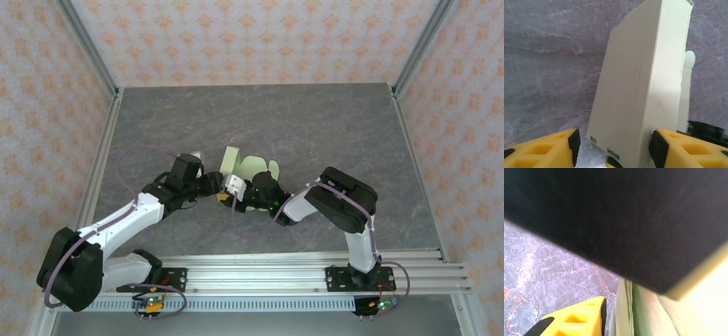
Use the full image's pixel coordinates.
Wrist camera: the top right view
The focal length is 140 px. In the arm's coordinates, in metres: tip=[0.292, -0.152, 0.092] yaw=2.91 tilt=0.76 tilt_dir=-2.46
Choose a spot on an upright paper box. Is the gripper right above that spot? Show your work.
Upright paper box: at (644, 77)
Spot straight below the gripper: (582, 120)
Offset right in the picture ≈ 0.019 m
Offset up in the picture ≈ 0.040 m
Picture right, in the arm's axes = (cos(yaw), sin(yaw)) = (cos(2.91), sin(2.91)) = (-0.973, 0.230)
Picture up, in the arm's axes = (-sin(yaw), cos(yaw)) = (-0.230, -0.973)
Move = offset right × picture right + offset up × picture up = 0.019 × (-0.973, 0.230) + 0.040 × (-0.230, -0.973) = (-0.028, -0.035) m
Target = tip + move = (0.292, -0.152) + (-0.028, -0.035) = (0.264, -0.187) m
Length of the move = √((-0.028)² + (-0.035)²) = 0.045 m
Lined up (within 0.02 m)? 0.045 ≥ 0.02, so no
